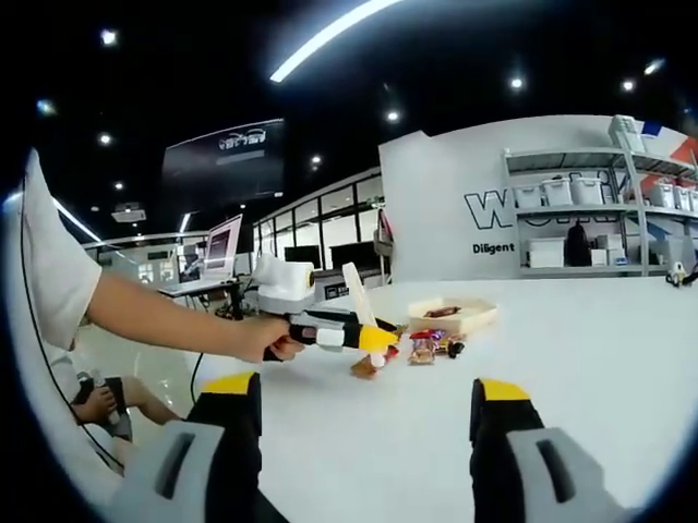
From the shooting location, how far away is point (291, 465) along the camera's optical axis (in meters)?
0.131

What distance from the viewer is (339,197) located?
4.218m

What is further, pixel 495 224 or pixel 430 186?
pixel 430 186

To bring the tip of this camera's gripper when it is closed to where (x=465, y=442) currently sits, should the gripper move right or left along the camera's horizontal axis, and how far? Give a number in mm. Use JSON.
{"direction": "right", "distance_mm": 75}

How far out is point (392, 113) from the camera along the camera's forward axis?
86.96 inches

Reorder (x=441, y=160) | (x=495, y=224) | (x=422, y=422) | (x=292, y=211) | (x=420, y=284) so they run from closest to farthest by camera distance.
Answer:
(x=422, y=422)
(x=420, y=284)
(x=495, y=224)
(x=441, y=160)
(x=292, y=211)

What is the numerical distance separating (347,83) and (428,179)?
157.8 cm

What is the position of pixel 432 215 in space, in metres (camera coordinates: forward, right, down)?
(2.742, 0.894, -0.767)

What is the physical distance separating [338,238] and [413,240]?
1775 millimetres

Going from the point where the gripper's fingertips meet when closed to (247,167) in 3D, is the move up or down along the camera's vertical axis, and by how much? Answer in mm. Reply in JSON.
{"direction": "up", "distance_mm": 476}

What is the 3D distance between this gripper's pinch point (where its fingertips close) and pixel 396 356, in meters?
0.229

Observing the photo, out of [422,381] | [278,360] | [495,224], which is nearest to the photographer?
[422,381]

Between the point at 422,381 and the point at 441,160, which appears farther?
the point at 441,160

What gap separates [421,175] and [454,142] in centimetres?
66.4

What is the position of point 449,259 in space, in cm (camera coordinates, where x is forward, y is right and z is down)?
(269.8, 109.1, -19.7)

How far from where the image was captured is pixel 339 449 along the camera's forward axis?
0.505ft

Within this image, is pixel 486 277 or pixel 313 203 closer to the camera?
pixel 486 277

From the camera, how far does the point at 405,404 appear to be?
0.214 m

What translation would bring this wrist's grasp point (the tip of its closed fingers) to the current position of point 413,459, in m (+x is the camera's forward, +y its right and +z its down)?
(0.007, 0.030, 0.088)

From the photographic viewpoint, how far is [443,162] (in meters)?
2.567

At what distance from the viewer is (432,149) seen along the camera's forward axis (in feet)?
8.565

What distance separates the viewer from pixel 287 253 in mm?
2887

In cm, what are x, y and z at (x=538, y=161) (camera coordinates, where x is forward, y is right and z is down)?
(159.6, 178.5, -115.6)

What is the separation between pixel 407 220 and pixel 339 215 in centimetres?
169.5

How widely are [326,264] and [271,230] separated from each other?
6.353ft

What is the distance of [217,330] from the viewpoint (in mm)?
260

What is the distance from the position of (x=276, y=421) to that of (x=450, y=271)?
9.144ft
